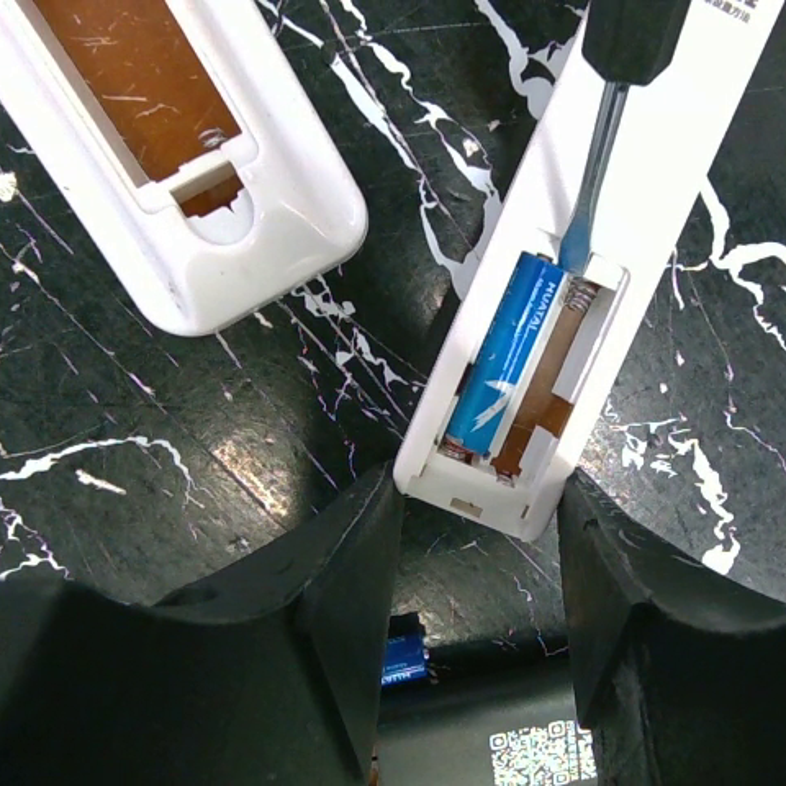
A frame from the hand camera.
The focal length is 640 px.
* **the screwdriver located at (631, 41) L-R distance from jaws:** right by 0.9 inches
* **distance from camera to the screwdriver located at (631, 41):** 3.7 inches
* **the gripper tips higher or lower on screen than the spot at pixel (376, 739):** higher
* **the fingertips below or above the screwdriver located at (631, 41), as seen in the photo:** below
